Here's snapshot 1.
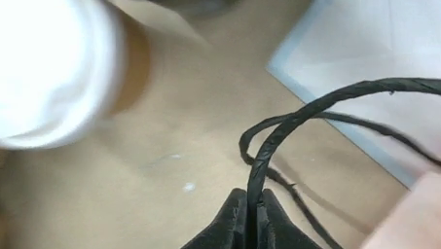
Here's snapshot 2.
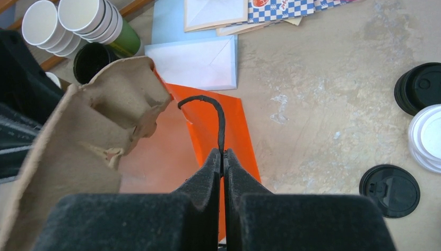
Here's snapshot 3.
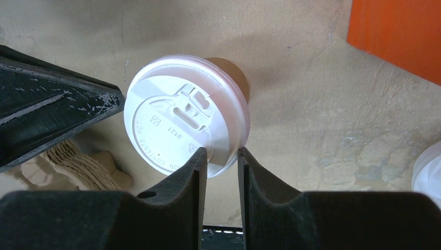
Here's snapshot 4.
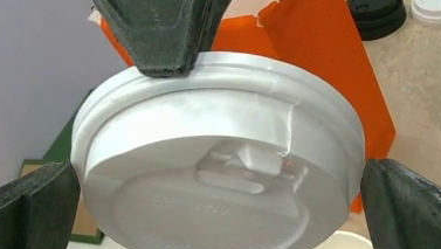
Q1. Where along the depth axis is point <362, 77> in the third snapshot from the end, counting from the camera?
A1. 42.7 centimetres

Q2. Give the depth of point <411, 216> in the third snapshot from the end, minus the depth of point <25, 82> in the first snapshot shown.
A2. 19.8 centimetres

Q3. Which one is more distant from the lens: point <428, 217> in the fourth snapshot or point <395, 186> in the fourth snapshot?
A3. Point <395, 186> in the fourth snapshot

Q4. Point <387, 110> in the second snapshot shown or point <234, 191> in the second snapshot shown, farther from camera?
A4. Point <387, 110> in the second snapshot shown

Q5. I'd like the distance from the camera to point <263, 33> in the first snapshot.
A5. 26.0 centimetres

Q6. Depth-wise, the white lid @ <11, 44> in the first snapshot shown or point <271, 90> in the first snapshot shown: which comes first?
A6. The white lid @ <11, 44> in the first snapshot shown

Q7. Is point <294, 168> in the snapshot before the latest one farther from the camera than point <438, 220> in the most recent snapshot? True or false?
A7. True

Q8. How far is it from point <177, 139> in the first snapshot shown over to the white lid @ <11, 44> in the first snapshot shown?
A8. 11.8 centimetres

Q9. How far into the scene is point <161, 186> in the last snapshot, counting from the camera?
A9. 13.4 centimetres

